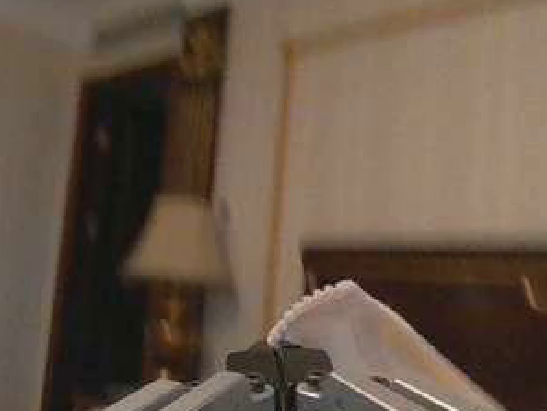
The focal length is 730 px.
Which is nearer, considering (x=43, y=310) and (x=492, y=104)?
(x=492, y=104)

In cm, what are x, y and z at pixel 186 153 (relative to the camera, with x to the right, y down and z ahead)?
(-39.0, -23.2, 324.7)

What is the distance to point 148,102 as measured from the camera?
3.64 meters

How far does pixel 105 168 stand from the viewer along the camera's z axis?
394.5 centimetres

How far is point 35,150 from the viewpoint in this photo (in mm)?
3827

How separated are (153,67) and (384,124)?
1.42 meters

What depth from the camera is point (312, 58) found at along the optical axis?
2.84 metres

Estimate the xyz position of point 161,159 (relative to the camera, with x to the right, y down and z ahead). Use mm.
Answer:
(-576, -236, 3693)

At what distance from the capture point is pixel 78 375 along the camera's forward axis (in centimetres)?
375.2

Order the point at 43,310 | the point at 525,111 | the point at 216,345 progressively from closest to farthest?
the point at 525,111 → the point at 216,345 → the point at 43,310

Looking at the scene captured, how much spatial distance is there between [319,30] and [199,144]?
29.26 inches

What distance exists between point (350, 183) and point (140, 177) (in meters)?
1.48

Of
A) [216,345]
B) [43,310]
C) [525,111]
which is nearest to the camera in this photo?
[525,111]

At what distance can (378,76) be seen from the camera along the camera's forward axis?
8.569ft

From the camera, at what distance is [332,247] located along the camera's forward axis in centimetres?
254.5

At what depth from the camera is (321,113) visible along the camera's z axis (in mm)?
2768

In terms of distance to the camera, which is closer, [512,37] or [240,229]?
[512,37]

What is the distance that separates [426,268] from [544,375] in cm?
46.4

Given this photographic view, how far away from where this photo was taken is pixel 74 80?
158.04 inches

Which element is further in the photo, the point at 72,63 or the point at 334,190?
the point at 72,63

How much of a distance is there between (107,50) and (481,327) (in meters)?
2.57

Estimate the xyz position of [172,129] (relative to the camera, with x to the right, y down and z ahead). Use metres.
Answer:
(-0.471, -0.351, 3.346)

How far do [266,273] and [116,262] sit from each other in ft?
4.18
